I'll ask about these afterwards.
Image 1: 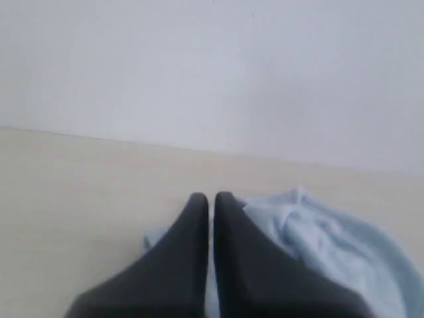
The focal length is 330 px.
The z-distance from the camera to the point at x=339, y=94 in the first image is 70.8cm.
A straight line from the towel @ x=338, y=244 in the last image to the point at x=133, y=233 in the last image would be 28.8cm long.
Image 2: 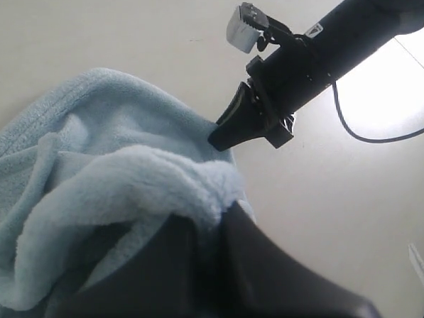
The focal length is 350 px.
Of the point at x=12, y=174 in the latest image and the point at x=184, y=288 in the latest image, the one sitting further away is the point at x=12, y=174 in the latest image.
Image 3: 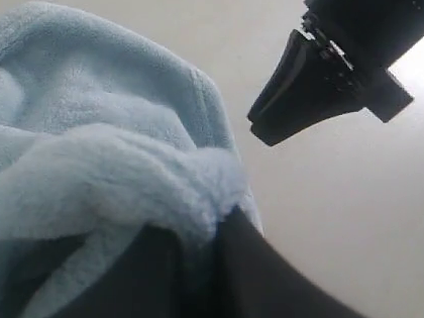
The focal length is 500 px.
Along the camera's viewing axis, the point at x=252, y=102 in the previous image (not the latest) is 32.6cm out.
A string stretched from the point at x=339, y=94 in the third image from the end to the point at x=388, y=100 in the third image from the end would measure 11.5cm.
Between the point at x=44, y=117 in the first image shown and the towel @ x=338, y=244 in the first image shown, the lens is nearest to the towel @ x=338, y=244 in the first image shown.
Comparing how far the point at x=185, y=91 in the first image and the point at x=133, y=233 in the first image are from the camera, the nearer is the point at x=133, y=233 in the first image.
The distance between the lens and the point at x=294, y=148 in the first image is 75.3cm.
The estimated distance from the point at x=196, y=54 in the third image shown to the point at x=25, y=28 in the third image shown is 15.1cm.
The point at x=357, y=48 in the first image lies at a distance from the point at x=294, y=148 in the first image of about 24.4cm.
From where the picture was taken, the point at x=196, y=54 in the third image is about 43.5cm away.
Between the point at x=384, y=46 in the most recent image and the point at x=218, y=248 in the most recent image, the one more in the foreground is the point at x=218, y=248 in the most recent image.
